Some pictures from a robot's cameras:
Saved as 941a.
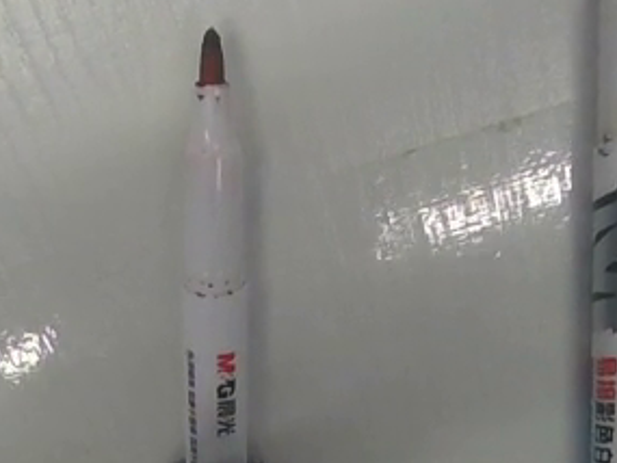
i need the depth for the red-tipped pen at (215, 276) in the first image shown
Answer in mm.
About 120 mm

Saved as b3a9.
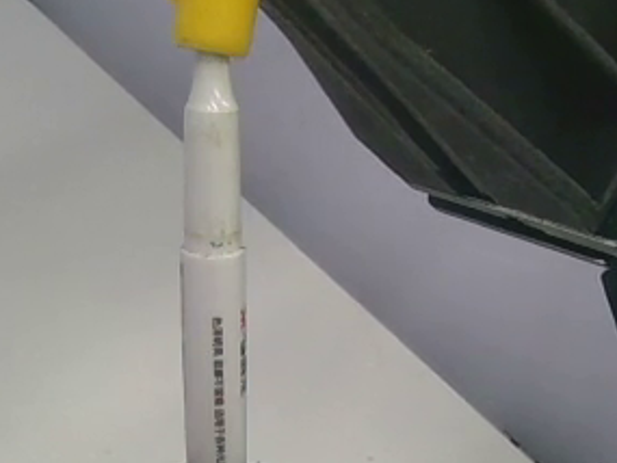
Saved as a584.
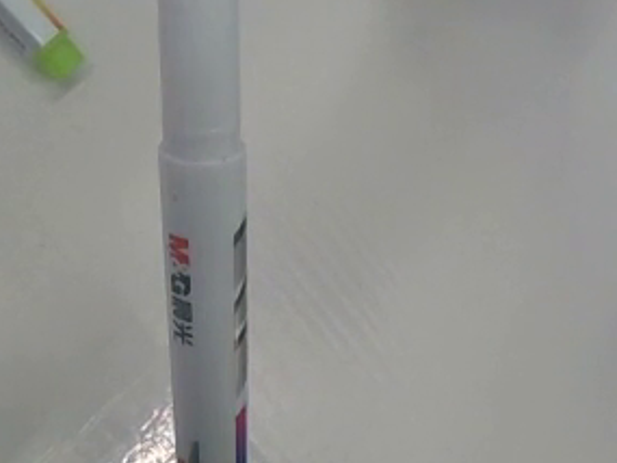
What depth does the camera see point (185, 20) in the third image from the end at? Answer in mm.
About 116 mm

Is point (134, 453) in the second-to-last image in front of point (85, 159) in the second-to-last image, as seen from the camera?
Yes

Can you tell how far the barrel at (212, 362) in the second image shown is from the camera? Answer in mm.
About 124 mm

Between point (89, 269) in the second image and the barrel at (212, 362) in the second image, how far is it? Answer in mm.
About 478 mm

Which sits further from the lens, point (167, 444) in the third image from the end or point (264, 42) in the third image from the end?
Point (167, 444) in the third image from the end

